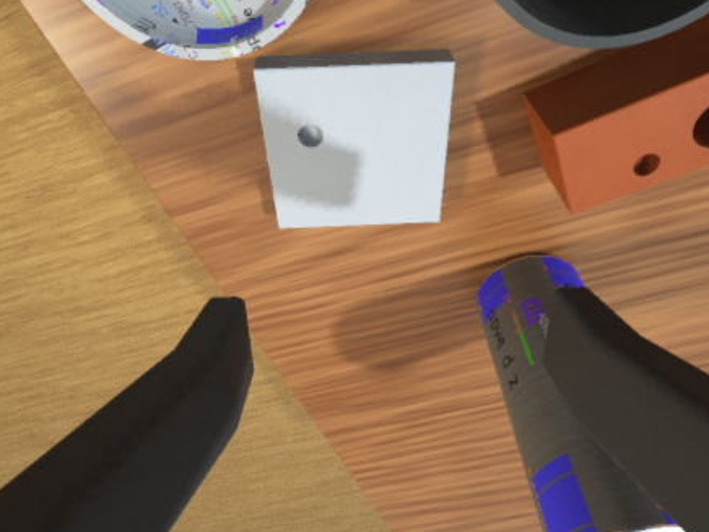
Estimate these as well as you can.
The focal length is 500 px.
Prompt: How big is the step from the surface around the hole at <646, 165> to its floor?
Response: ~0.6 centimeters.

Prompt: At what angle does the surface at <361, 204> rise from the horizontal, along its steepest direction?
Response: ~0°.

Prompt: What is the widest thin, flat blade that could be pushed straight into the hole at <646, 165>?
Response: ~0.9 centimeters.

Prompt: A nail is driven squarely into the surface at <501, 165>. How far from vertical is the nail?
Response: ~0°.

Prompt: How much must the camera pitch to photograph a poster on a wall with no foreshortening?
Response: ~49°.

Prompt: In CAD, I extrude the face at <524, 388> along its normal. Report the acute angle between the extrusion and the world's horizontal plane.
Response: ~0°.

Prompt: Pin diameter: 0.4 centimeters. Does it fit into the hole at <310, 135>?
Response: Yes.

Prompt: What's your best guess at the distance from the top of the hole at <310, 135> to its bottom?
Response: ~0.4 centimeters.

